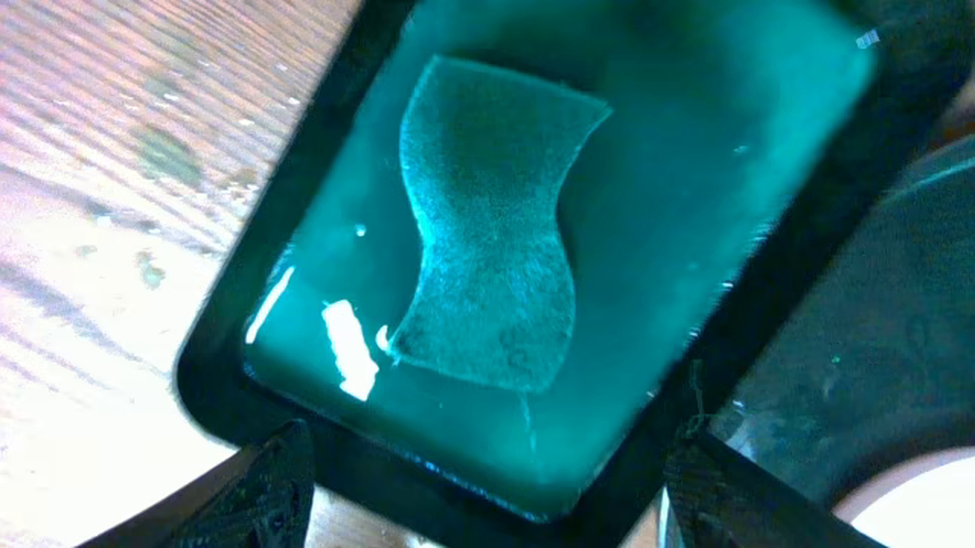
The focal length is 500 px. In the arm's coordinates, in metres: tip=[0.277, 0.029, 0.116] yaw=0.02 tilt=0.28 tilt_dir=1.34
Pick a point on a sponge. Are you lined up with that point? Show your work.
Sponge: pixel (488, 250)
Where the gripper would land: (470, 315)
Gap right in the image ≈ 0.008 m
Gap up in the image ≈ 0.026 m
Image right, in the arm's axes = (cos(yaw), sin(yaw)) = (cos(0.02), sin(0.02)) = (1.000, 0.020)
Image up, in the arm's axes = (-sin(yaw), cos(yaw)) = (-0.020, 1.000)
Move = gap right · image right + gap up · image up = 0.008 · (1.000, 0.020) + 0.026 · (-0.020, 1.000) = (0.007, 0.026) m
Target = tip + move = (0.277, 0.029) + (0.007, 0.026) = (0.284, 0.055) m
Length of the move = √(0.007² + 0.026²) = 0.027 m
Lined up (within 0.02 m)? 0.027 ≥ 0.02, so no
